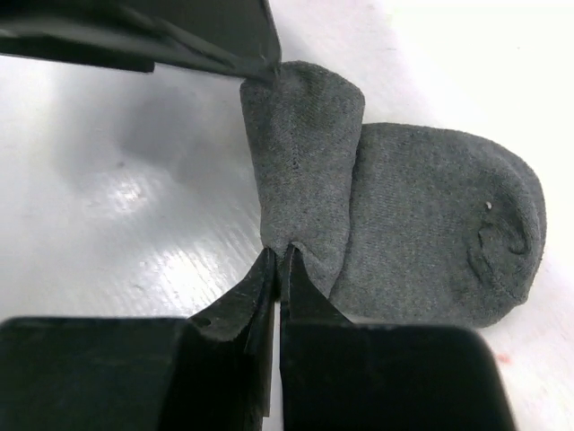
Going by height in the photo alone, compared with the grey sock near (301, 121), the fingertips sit lower.
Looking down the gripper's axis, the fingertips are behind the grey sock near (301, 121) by 4 centimeters.
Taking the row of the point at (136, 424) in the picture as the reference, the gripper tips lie above it.
